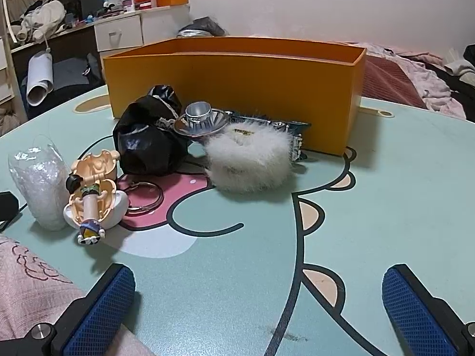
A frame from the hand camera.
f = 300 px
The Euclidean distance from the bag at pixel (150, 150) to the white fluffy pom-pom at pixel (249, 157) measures 5.8cm.
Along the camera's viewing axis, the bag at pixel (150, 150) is 16.5cm out.
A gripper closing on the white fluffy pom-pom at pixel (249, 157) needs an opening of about 4.6cm.
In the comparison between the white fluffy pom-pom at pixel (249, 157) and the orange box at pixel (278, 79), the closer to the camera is the white fluffy pom-pom.
